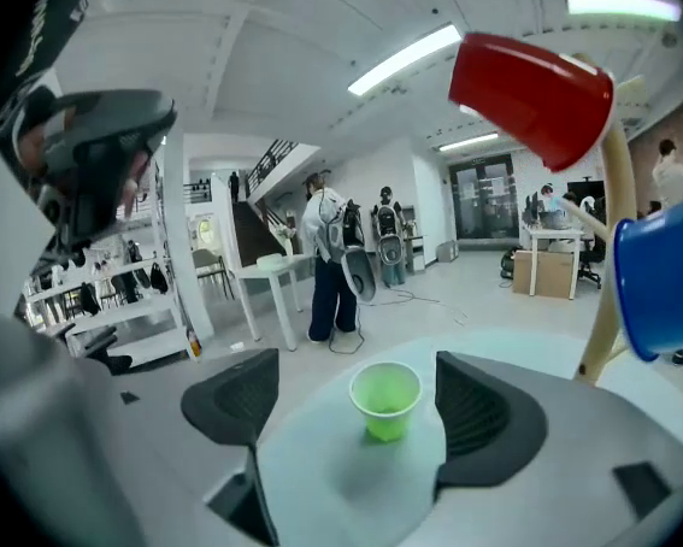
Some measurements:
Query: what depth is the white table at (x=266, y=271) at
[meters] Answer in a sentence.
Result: The white table at (x=266, y=271) sits about 1.44 m away.
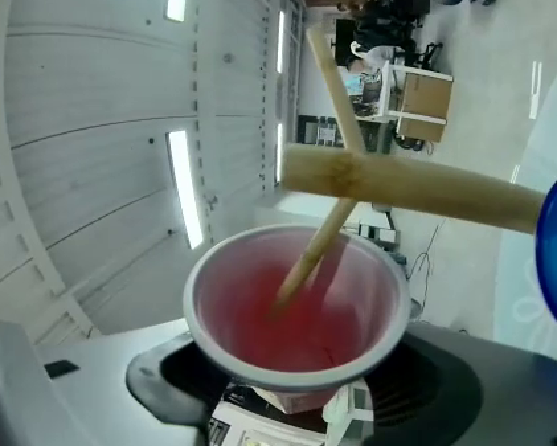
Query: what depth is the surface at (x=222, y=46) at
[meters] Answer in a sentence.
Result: The surface at (x=222, y=46) sits about 2.23 m away.
